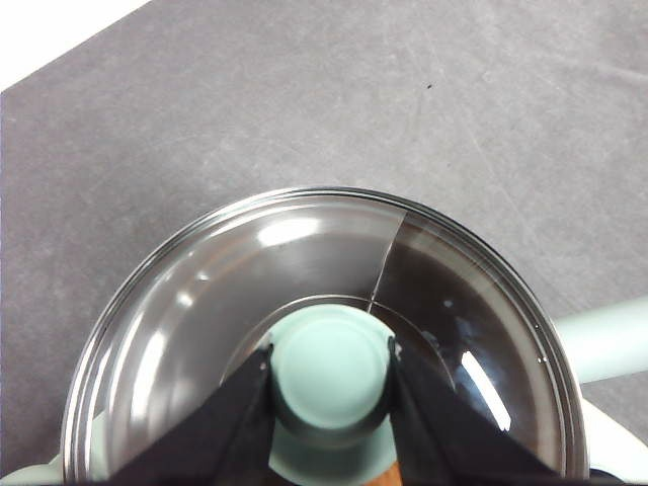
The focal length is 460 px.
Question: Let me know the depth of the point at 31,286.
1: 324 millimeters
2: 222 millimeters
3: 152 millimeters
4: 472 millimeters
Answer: 1

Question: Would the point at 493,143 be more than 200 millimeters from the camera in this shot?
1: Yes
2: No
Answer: 1

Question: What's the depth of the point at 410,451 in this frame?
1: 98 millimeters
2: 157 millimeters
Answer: 1

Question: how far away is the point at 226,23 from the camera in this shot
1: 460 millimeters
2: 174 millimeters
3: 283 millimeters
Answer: 1

